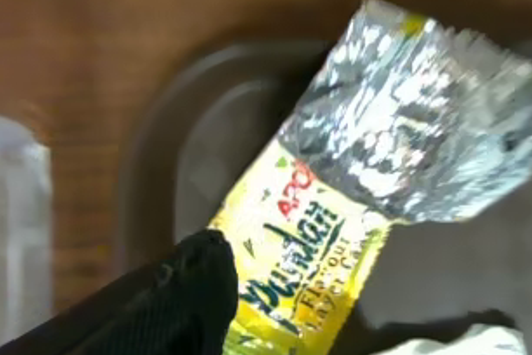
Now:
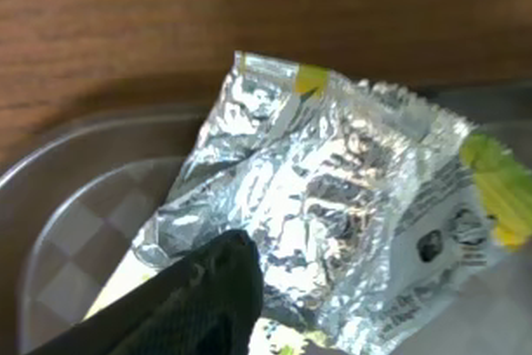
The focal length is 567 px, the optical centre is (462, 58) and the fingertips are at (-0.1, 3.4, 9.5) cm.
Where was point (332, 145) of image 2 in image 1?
[421, 78]
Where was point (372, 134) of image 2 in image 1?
[453, 71]
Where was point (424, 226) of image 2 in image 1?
[504, 127]
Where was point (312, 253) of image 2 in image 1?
[398, 161]
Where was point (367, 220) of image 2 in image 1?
[444, 138]
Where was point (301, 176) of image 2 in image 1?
[395, 101]
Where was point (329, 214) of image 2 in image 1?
[414, 132]
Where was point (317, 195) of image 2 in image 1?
[406, 116]
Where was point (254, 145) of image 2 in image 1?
[365, 72]
